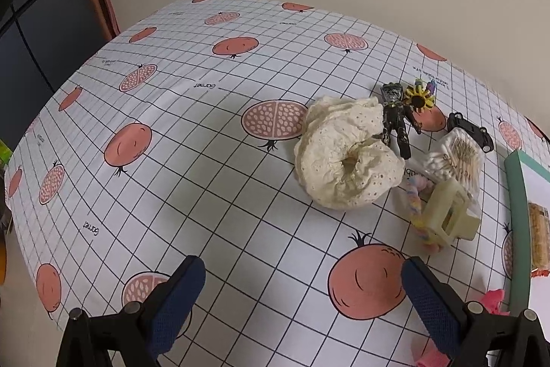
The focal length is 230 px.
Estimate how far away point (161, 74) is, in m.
0.264
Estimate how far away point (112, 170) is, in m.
0.195
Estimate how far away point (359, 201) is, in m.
0.163
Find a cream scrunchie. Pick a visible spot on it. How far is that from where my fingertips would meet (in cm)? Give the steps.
Where the fingertips would meet: at (301, 253), depth: about 13.1 cm
Cream scrunchie: at (343, 167), depth: about 17.4 cm
Forward = object depth - fingertip depth = 17.4 - 13.1 = 4.3 cm
Right of the fingertips: about 3.2 cm
Down from the fingertips: about -5.3 cm
Total distance = sqrt(forward^2 + right^2 + down^2) = sqrt(4.3^2 + 3.2^2 + (-5.3)^2) = 7.5 cm
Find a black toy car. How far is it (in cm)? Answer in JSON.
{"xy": [480, 135], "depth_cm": 21.9}
